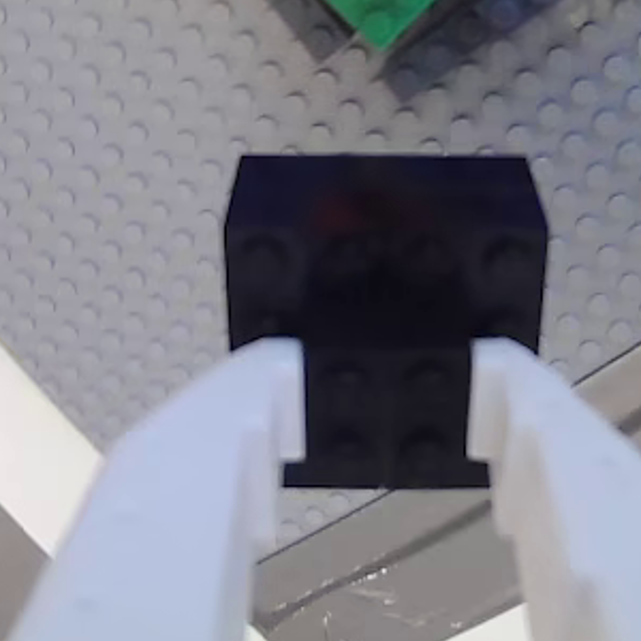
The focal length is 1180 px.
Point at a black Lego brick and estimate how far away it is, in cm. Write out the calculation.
Position in the image: (389, 261)
Opposite edges: (229, 322), (539, 322)
Size in the image = 539 - 229 = 310 px
Actual size: about 3.2 cm
Distance = focal length * actual size / size in the image = 1180 * 3.2 / 310 = 12.2 cm
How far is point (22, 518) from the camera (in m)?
0.30
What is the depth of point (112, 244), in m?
0.26
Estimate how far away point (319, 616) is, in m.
0.29
